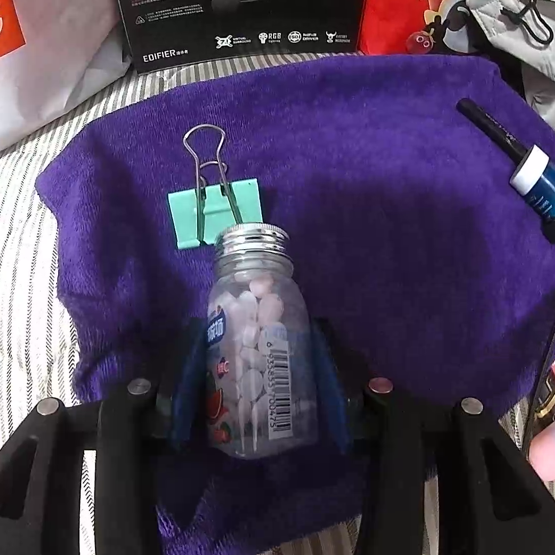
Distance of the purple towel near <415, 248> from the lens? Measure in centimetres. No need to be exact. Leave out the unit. 14
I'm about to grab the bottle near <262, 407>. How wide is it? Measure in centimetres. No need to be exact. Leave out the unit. 3
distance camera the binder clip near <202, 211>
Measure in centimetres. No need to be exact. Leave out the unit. 14
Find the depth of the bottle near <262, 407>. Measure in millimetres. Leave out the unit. 81
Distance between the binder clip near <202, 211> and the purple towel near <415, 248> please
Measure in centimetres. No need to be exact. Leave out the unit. 11
